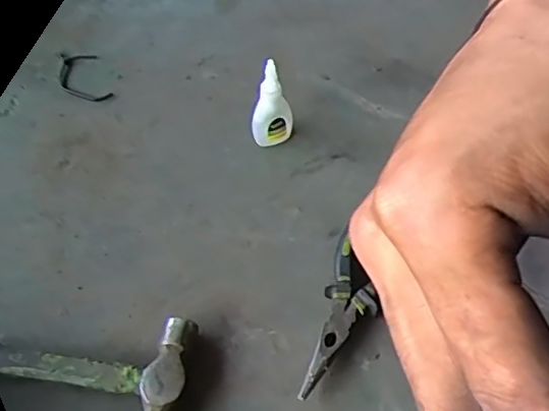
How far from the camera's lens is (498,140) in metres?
0.125

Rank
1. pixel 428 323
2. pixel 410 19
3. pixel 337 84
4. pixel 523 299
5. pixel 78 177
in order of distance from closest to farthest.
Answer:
pixel 523 299 < pixel 428 323 < pixel 78 177 < pixel 337 84 < pixel 410 19

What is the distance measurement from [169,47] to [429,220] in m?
0.505

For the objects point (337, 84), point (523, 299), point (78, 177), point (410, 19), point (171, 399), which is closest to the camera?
point (523, 299)

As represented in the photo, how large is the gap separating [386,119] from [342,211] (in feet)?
0.374

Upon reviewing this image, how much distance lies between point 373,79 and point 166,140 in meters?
0.206

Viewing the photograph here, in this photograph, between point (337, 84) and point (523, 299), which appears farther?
point (337, 84)

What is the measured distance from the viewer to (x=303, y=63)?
55.7 centimetres

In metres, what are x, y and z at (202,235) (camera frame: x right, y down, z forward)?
(-0.057, 0.024, 0.461)

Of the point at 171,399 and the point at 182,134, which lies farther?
the point at 182,134

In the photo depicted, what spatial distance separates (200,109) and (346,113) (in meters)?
0.134

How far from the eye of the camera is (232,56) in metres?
0.574

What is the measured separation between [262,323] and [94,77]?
299 millimetres

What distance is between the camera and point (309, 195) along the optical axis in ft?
1.573

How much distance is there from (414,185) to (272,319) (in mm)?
302

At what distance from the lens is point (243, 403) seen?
1.257 ft

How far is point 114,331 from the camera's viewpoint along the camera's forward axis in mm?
412

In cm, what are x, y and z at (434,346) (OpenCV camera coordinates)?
(3.9, 3.4, 14.2)

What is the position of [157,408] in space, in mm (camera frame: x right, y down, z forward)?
(-72, 125, 360)

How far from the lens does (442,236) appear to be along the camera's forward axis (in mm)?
123

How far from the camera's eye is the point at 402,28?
0.603 metres

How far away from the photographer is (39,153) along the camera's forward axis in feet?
1.675

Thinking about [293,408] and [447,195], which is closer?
[447,195]
